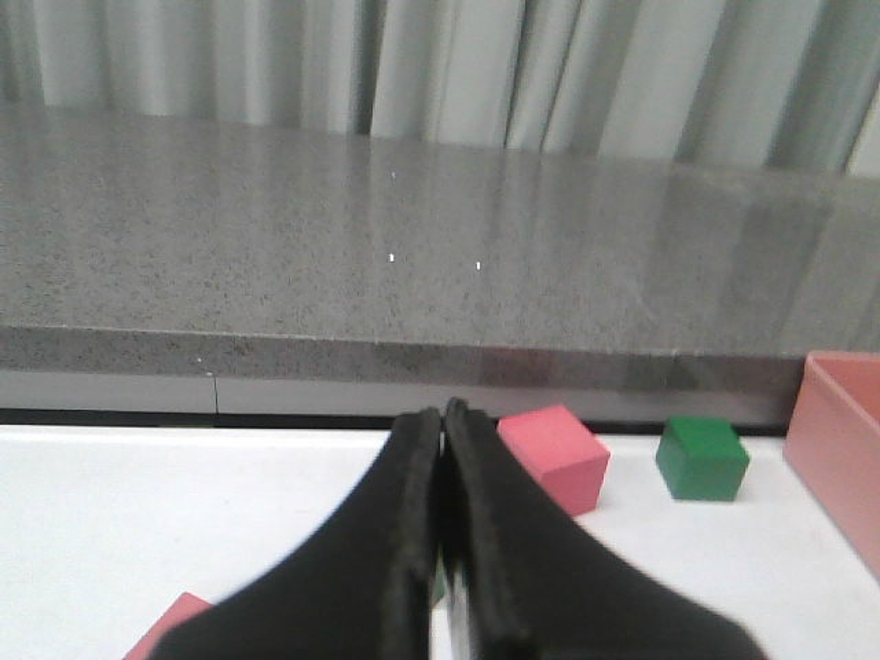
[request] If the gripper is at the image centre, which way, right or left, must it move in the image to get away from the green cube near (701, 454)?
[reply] Left
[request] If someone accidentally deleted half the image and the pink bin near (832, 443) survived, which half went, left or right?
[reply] Left
